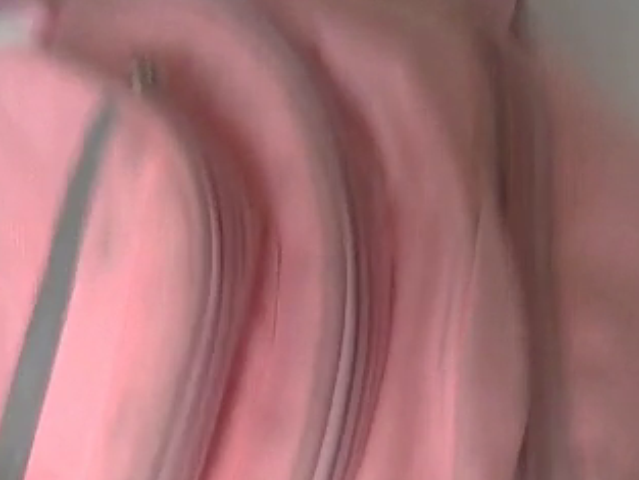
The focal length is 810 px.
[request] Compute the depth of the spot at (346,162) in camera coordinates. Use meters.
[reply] I'd say 0.19 meters.
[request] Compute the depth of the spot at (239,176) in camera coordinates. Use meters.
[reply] I'd say 0.20 meters.
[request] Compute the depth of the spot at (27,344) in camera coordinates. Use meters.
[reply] I'd say 0.23 meters.
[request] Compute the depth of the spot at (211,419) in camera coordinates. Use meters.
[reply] I'd say 0.19 meters.
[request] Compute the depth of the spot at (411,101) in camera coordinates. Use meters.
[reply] I'd say 0.20 meters.
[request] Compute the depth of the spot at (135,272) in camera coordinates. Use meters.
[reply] I'd say 0.20 meters.
